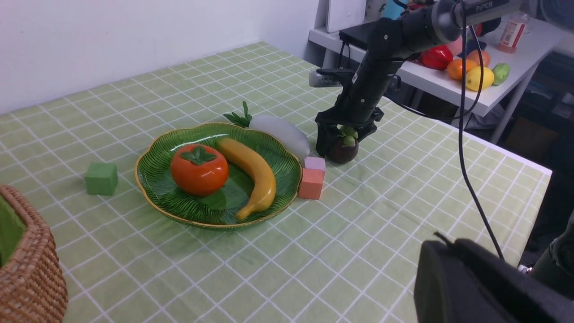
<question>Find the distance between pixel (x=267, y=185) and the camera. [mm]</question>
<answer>580</answer>
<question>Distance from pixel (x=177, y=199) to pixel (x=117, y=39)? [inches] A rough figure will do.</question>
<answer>16</answer>
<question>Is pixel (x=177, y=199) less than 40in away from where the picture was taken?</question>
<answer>Yes</answer>
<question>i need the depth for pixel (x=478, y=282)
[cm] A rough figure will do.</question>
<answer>9</answer>
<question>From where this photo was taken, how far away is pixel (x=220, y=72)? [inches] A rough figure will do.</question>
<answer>37</answer>
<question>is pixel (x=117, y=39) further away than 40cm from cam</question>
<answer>Yes</answer>
